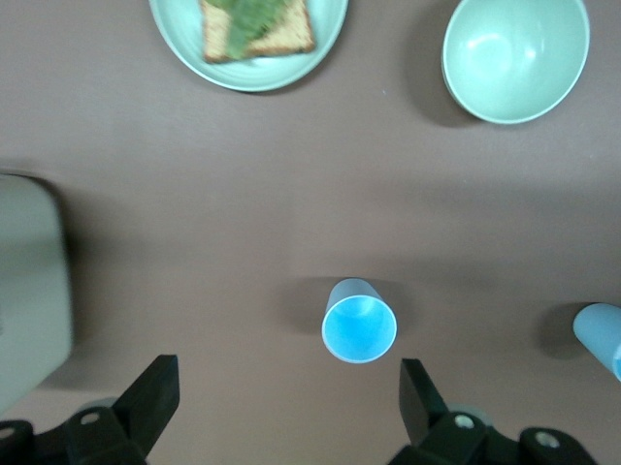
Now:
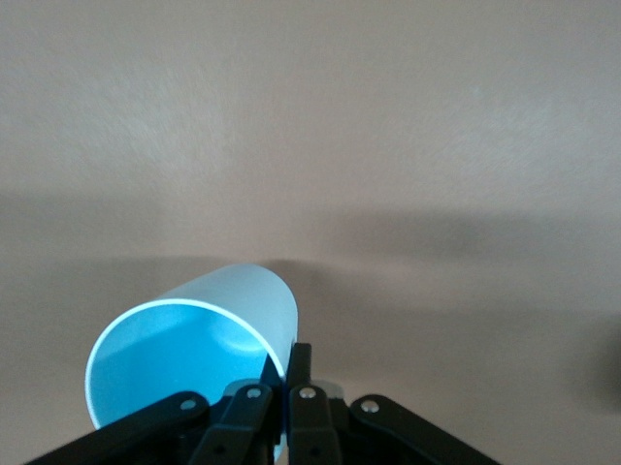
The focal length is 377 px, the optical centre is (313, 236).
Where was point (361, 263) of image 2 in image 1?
[397, 272]
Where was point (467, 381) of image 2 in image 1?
[454, 336]
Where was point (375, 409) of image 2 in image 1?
on the gripper
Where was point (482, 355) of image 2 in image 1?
[463, 322]
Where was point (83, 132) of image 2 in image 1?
[253, 202]
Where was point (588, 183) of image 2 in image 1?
[525, 230]
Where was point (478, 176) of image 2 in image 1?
[463, 226]
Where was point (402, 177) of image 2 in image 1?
[421, 227]
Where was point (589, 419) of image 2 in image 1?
[524, 360]
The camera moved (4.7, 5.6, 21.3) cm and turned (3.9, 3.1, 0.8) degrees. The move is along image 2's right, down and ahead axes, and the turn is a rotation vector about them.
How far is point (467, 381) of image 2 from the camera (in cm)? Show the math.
Match in image 1: (454, 336)
Lens distortion: small
With the camera's turn undone = (454, 336) rotated by (-3.9, -3.1, -0.8) degrees = (435, 360)
Parallax in x = 435 - 467 = -32 px
Pixels from centre = 435 - 313 = 122 px
Depth = (focal length · move right - pixels from centre · move ahead) / parallax = (377 · 4.7 - 122 · 21.3) / (-32) = (1771.9 - 2598.6) / (-32) = -826.7 / (-32) = 25.8 cm
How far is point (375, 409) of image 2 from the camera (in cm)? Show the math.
Match in image 1: it moves with the camera, so can't triangulate
Depth ≈ 11.0 cm
